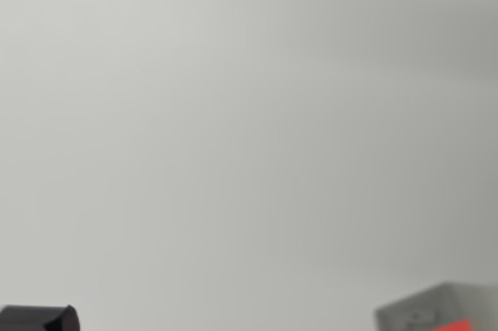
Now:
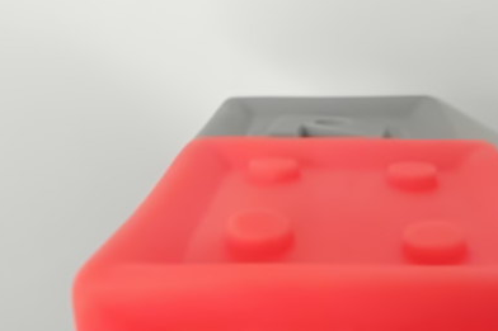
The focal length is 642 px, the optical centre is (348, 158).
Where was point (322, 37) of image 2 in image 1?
[400, 279]
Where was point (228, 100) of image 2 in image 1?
[376, 313]
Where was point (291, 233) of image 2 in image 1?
out of view
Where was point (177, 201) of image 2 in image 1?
out of view
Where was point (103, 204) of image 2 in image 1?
out of view
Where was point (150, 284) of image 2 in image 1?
out of view
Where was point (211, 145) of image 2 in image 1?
out of view
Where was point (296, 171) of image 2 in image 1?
out of view
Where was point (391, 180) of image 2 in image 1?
out of view
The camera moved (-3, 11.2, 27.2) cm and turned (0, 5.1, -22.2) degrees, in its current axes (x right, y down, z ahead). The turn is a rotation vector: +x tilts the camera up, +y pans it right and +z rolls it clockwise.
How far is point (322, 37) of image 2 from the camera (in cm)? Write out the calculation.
In image 1: (400, 279)
Lens distortion: small
Corrected for the turn = (400, 279) rotated by (0, -5.1, 22.2) degrees = (295, 279)
Disparity in y = 279 - 37 = 242 px
Pixels from centre = 279 - 158 = 121 px
Depth = (focal length × move down - pixels from centre × move ahead) / disparity = (642 × 11.2 - 121 × 27.2) / 242 = (7190.4 - 3291.2) / 242 = 3899.2 / 242 = 16.1 cm
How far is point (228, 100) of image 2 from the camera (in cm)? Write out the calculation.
In image 1: (376, 313)
Lens distortion: small
Corrected for the turn = (376, 313) rotated by (0, -5.1, 22.2) degrees = (259, 302)
Disparity in y = 302 - 100 = 202 px
Pixels from centre = 302 - 158 = 144 px
Depth = (focal length × move down - pixels from centre × move ahead) / disparity = (642 × 11.2 - 144 × 27.2) / 202 = (7190.4 - 3916.8) / 202 = 3273.6 / 202 = 16.2 cm
